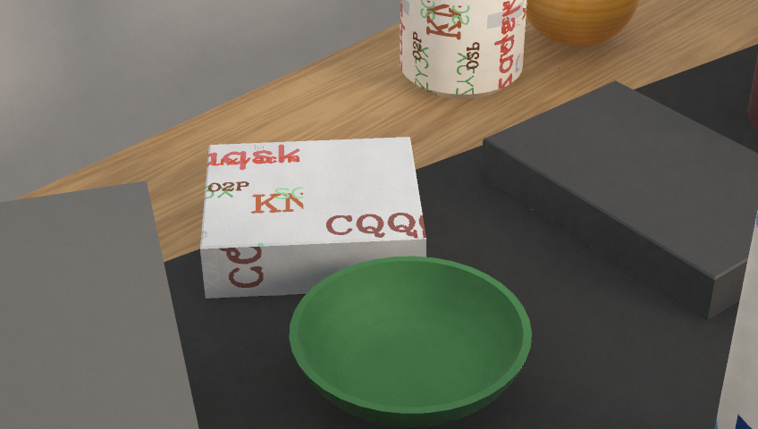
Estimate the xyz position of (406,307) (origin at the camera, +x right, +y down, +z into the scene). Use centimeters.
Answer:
(1.0, 3.6, 48.9)

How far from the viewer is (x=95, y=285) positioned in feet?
1.215

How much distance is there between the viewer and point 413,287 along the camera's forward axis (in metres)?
0.490

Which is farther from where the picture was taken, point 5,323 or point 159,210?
point 159,210

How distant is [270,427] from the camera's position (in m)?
0.448

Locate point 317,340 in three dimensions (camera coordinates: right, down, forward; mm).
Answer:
(-23, 46, 468)

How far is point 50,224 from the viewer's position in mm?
396

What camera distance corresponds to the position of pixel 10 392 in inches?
13.11

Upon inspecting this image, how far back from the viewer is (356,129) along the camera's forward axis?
61.7 cm

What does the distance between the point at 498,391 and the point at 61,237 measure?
0.502ft

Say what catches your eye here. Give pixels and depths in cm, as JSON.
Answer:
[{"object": "box", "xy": [638, 189], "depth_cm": 53.1}]

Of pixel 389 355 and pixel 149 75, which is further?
pixel 149 75

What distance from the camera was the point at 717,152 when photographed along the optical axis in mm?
555

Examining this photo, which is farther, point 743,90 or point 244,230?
point 743,90

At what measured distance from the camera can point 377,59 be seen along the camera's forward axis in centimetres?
67.6

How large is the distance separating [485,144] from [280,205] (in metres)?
0.105

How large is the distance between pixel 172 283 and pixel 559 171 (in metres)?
0.170

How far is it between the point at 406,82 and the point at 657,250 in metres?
0.199
